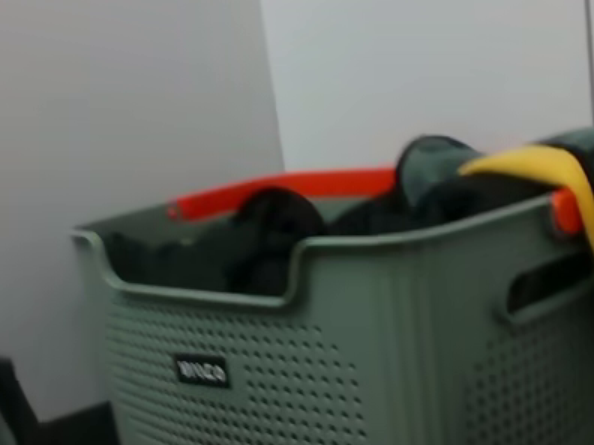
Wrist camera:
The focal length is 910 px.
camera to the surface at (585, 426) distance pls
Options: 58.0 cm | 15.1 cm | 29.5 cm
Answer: 58.0 cm
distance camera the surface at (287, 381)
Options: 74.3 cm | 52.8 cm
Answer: 52.8 cm
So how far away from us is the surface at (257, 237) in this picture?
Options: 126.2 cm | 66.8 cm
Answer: 66.8 cm
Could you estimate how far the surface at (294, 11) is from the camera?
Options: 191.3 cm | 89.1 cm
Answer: 89.1 cm
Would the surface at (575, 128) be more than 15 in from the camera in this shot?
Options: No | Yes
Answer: Yes
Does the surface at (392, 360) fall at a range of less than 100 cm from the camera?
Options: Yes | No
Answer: Yes
